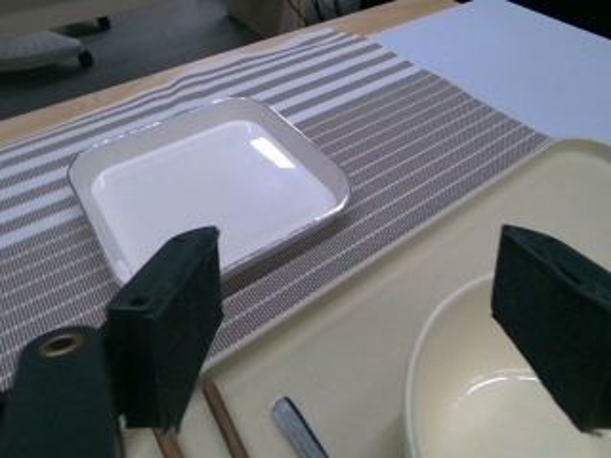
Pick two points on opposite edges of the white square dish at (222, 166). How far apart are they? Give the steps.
Real size ≈ 19.4 cm
Edges: (97, 233), (322, 153)
Size in pixels = √((322 − 97)² + (233 − 153)²) = 239 px
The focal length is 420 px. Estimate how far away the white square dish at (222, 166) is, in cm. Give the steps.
Distance = focal length × real size / size in pixels = 420 × 19.4 / 239 = 34.1 cm
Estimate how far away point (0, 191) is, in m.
0.386
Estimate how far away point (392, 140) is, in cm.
33.8
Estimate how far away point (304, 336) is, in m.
0.242
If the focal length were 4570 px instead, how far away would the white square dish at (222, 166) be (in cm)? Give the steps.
Distance = focal length × real size / size in pixels = 4570 × 19.4 / 239 = 371.0 cm
